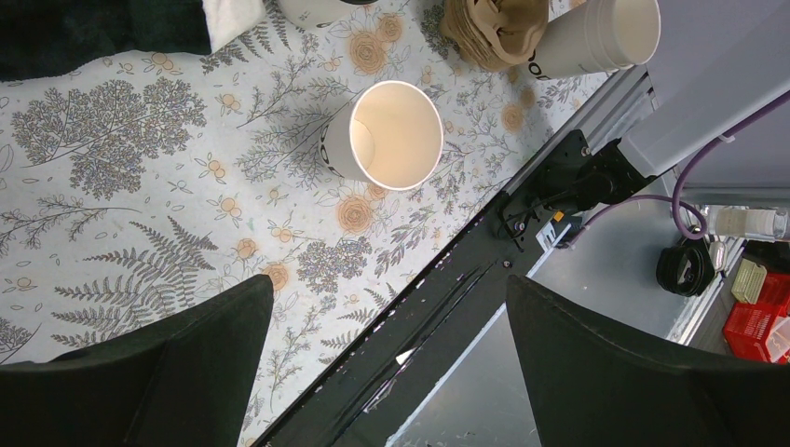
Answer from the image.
Question: The cup seen at (382, 139) — left of the gripper or not?
Answer: yes

Question: The cup seen at (382, 139): how far in front of the fingers, along the direction the hand points? Round it. Answer in a sentence.
Answer: The cup seen at (382, 139) lies ahead of the gripper tips, along the gripper axis, by 10 in.

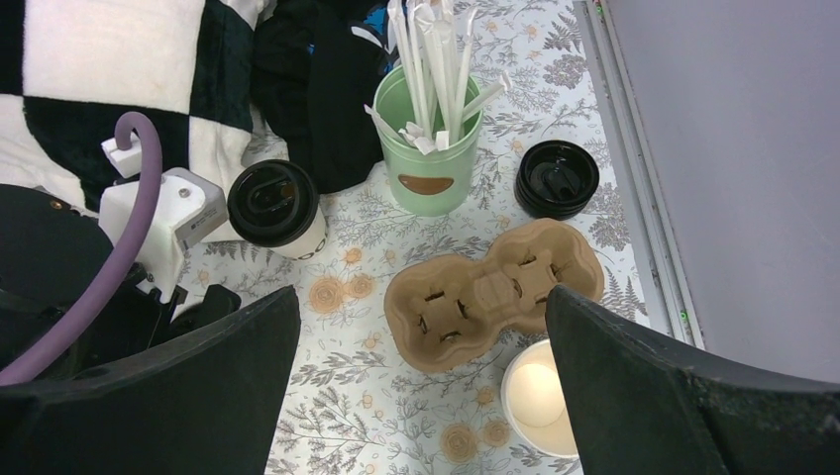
Question: The black lid seen at (272, 198) — left of the gripper or not?
Answer: yes

Question: The black lid seen at (272, 198): how far in front of the fingers, along the direction the hand points? Round it. Answer in a sentence.
Answer: The black lid seen at (272, 198) lies ahead of the gripper tips, along the gripper axis, by 9 in.

